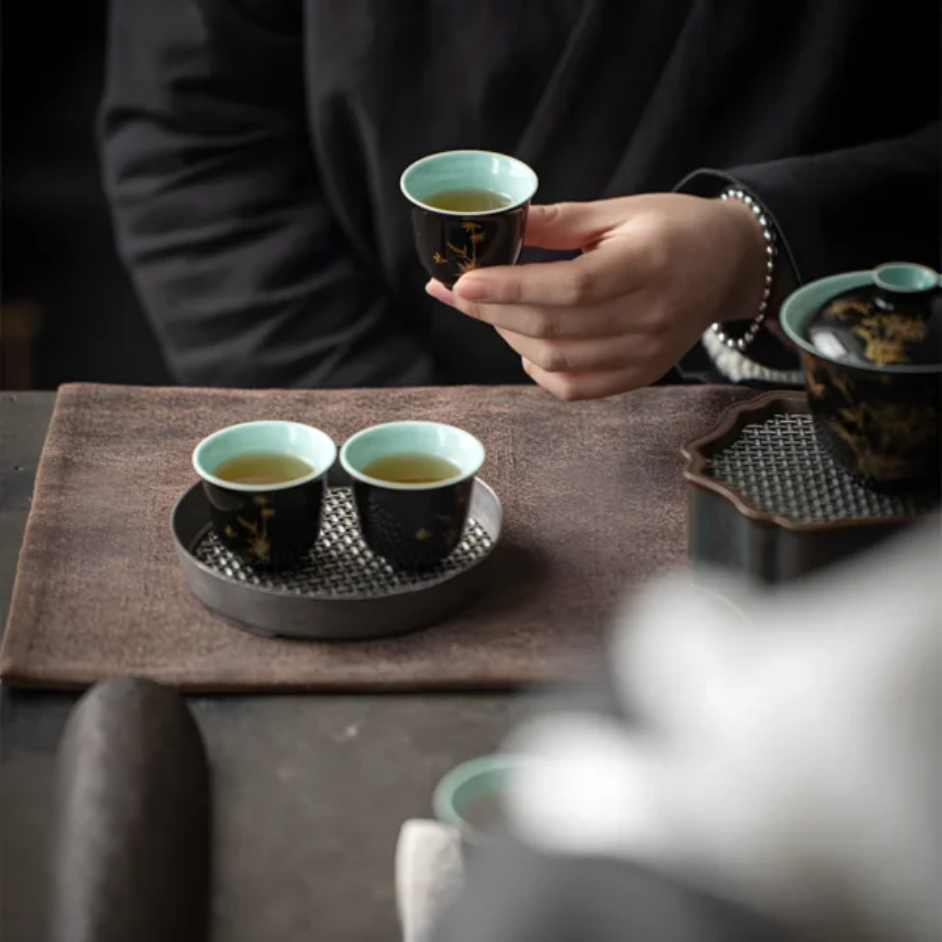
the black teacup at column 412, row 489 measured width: 60 mm
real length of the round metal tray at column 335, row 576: 120 mm
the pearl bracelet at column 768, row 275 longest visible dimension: 74 mm
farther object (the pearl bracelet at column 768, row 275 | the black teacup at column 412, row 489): the pearl bracelet
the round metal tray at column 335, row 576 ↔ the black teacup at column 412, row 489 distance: 55 mm
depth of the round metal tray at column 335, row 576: 966 mm
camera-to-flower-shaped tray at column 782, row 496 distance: 955 mm
